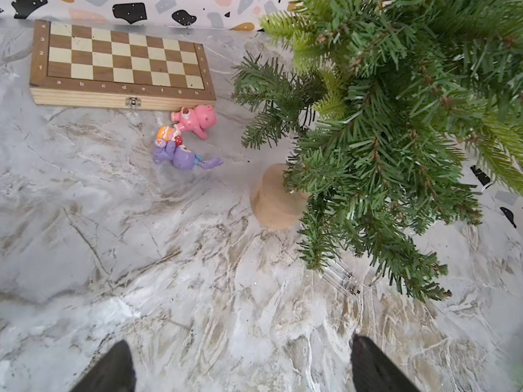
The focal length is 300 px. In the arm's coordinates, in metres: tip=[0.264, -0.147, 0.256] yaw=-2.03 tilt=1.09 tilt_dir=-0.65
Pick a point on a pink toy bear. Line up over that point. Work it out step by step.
Pink toy bear: at (198, 118)
Where the gripper would land: (161, 384)
Offset right in the image ≈ 0.003 m
Offset up in the image ≈ 0.307 m
Image right, in the arm's axes = (cos(yaw), sin(yaw)) = (cos(-2.03), sin(-2.03)) = (-0.443, -0.896)
Image up, in the arm's axes = (-sin(yaw), cos(yaw)) = (0.896, -0.443)
Move = offset right × image right + offset up × image up = 0.003 × (-0.443, -0.896) + 0.307 × (0.896, -0.443) = (0.274, -0.139) m
Target = tip + move = (0.264, -0.147) + (0.274, -0.139) = (0.538, -0.286) m
Distance to move = √(0.274² + (-0.139)²) = 0.307 m
Lined up before moving (within 0.02 m)? 0.307 ≥ 0.02, so no
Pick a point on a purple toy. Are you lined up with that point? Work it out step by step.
Purple toy: at (172, 152)
Where the gripper would land: (161, 384)
Offset right in the image ≈ -0.026 m, ignoring height (the point only appears right of the landing spot because of the viewpoint)
Offset up in the image ≈ 0.237 m
Image right, in the arm's axes = (cos(yaw), sin(yaw)) = (cos(-2.03), sin(-2.03)) = (-0.443, -0.896)
Image up, in the arm's axes = (-sin(yaw), cos(yaw)) = (0.896, -0.443)
Move = offset right × image right + offset up × image up = -0.026 × (-0.443, -0.896) + 0.237 × (0.896, -0.443) = (0.224, -0.082) m
Target = tip + move = (0.264, -0.147) + (0.224, -0.082) = (0.488, -0.229) m
Distance to move = √(0.224² + (-0.082)²) = 0.239 m
Lined up (within 0.02 m)? 0.239 ≥ 0.02, so no
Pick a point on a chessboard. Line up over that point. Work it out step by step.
Chessboard: at (93, 67)
Where the gripper would land: (161, 384)
Offset right in the image ≈ -0.147 m
Offset up in the image ≈ 0.339 m
Image right, in the arm's axes = (cos(yaw), sin(yaw)) = (cos(-2.03), sin(-2.03)) = (-0.443, -0.896)
Image up, in the arm's axes = (-sin(yaw), cos(yaw)) = (0.896, -0.443)
Move = offset right × image right + offset up × image up = -0.147 × (-0.443, -0.896) + 0.339 × (0.896, -0.443) = (0.369, -0.018) m
Target = tip + move = (0.264, -0.147) + (0.369, -0.018) = (0.633, -0.165) m
Distance to move = √(0.369² + (-0.018)²) = 0.369 m
Lined up before moving (within 0.02 m)? 0.369 ≥ 0.02, so no
